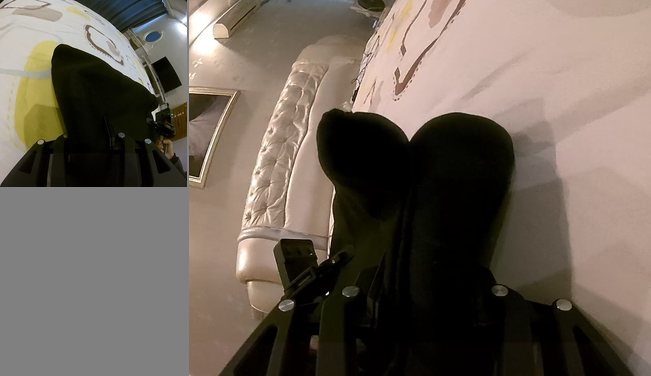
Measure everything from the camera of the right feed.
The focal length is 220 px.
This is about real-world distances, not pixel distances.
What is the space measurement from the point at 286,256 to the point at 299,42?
88.49 inches

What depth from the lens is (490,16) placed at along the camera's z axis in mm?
141

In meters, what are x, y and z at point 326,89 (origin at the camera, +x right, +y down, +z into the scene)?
(-0.624, -0.658, 1.248)

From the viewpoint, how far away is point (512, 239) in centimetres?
9.9

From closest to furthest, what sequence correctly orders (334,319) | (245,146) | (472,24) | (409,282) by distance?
(334,319)
(409,282)
(472,24)
(245,146)

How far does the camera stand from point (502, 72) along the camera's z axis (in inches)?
4.85

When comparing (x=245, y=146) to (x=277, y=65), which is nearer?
(x=245, y=146)

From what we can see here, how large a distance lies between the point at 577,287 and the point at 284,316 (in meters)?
0.11

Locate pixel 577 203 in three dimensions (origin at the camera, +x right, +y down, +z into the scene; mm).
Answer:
(64, 6, 71)

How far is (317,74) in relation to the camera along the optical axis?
1293 millimetres

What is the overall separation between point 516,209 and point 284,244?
368 millimetres

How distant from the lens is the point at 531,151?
0.318 ft

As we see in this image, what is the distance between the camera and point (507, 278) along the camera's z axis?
0.314ft

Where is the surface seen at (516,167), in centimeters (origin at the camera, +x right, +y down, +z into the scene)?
(5.0, -1.1, 10.6)

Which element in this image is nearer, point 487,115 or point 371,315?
point 371,315

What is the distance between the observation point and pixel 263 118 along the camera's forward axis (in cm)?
130.1

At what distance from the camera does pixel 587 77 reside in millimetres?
67

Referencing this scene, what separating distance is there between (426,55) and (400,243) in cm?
27.5

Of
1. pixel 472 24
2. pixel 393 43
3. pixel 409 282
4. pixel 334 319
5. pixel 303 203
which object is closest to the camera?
pixel 334 319

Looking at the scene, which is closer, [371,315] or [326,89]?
[371,315]

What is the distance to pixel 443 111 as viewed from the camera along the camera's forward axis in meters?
0.19

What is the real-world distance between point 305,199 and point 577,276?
1178 mm

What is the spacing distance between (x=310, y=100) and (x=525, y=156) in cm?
148.9
